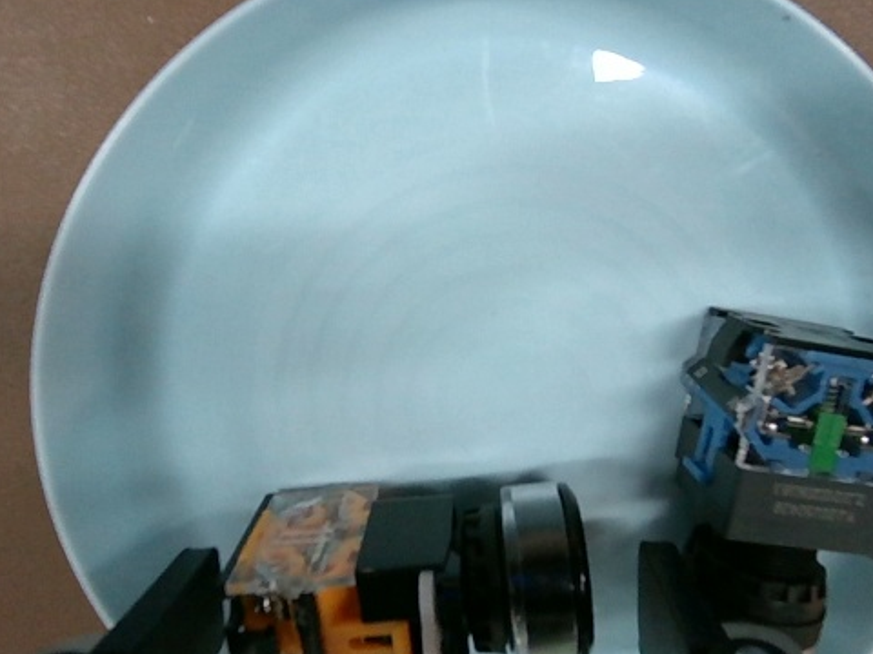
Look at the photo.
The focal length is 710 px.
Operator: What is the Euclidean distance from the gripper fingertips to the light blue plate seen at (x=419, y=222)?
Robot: The fingertips are 0.079 m from the light blue plate seen at (x=419, y=222).
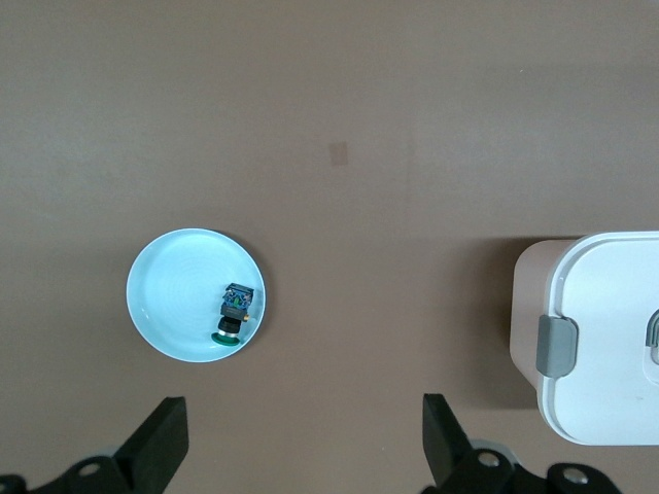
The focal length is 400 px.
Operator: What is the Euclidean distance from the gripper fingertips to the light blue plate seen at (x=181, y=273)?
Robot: The fingertips are 0.429 m from the light blue plate seen at (x=181, y=273).
